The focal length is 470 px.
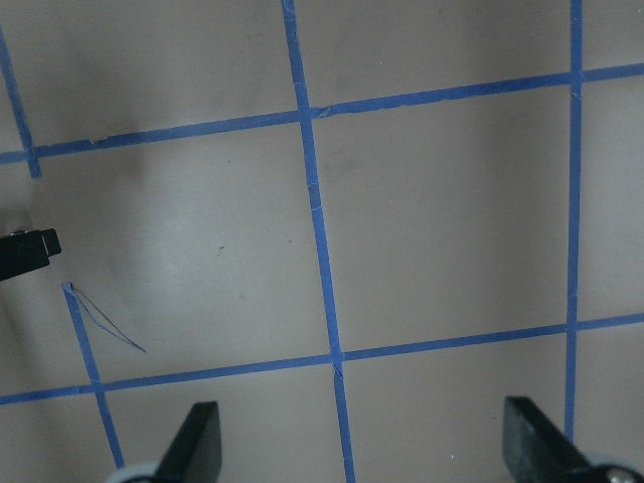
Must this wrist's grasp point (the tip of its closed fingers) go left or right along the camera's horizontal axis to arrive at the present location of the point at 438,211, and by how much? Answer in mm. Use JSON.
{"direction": "right", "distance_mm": 94}

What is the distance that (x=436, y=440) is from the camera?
50.3 cm

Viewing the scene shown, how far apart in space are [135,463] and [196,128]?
1.192 ft

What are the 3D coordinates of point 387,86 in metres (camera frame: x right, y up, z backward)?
(0.055, 0.134, -0.404)

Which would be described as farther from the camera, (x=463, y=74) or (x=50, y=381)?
(x=50, y=381)

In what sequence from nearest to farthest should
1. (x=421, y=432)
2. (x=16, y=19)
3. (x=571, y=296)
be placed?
(x=16, y=19) < (x=571, y=296) < (x=421, y=432)

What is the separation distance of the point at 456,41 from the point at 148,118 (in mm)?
272

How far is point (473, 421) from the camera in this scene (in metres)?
0.50

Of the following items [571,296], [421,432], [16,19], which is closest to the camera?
[16,19]

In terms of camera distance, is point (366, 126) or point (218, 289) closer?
point (366, 126)

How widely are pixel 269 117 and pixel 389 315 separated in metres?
0.22

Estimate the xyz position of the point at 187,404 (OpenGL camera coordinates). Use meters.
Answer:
(-0.141, -0.168, -0.484)

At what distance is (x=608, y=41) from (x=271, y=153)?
12.02 inches

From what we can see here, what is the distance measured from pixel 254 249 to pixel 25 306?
0.23m

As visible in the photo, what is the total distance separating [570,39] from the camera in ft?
1.30

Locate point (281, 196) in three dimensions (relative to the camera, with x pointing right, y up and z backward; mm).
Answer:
(-39, 41, -428)

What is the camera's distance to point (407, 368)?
0.48 m

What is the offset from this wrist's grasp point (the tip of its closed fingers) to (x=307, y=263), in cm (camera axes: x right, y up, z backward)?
(-2.8, 3.7, -28.6)

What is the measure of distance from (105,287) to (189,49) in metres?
0.23

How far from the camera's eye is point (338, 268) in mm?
448

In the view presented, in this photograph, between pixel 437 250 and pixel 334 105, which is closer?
pixel 334 105

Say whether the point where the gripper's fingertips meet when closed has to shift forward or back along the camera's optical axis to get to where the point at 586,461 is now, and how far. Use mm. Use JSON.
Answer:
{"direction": "back", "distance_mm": 47}

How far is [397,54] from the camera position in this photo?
15.66 inches

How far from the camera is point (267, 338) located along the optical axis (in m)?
0.47

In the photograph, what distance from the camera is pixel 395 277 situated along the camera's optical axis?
45.2 cm

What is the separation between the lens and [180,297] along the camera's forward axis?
1.486 feet

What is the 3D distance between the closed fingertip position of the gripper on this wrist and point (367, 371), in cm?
33.0
